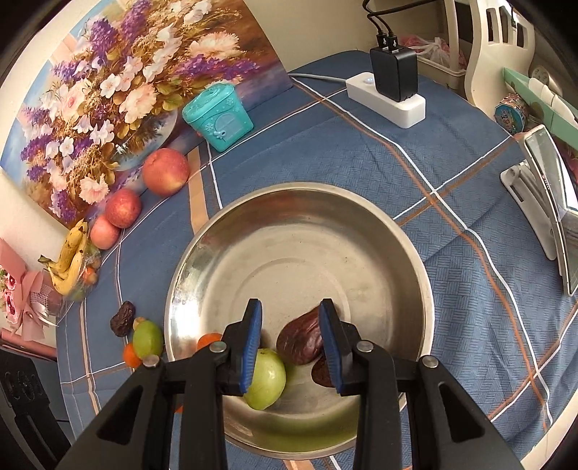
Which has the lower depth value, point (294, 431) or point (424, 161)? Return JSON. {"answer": "point (294, 431)"}
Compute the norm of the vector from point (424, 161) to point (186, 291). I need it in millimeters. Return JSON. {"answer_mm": 282}
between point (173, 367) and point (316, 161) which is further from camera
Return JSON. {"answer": "point (316, 161)"}
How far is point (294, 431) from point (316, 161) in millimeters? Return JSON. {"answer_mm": 258}
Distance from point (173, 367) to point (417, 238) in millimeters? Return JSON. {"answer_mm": 192}
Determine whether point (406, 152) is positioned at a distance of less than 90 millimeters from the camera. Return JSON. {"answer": false}
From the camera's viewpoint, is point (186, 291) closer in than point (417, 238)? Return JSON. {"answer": false}
